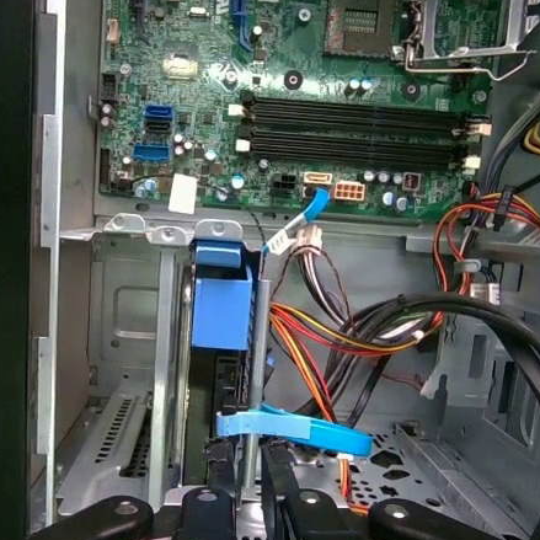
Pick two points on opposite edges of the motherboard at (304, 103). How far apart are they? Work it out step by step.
Physical size ≈ 24.9 cm
Edge pixels: (97, 103), (486, 103)
Size in the image = 486 − 97 = 389 px
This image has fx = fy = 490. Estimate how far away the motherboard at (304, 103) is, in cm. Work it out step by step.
Distance = focal length × physical size / size in the image = 490 × 24.9 / 389 = 31.4 cm
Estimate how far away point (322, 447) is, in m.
0.179
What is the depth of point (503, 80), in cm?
31.7
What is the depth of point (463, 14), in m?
0.303
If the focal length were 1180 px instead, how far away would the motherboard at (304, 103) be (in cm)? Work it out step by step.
Distance = focal length × physical size / size in the image = 1180 × 24.9 / 389 = 75.5 cm
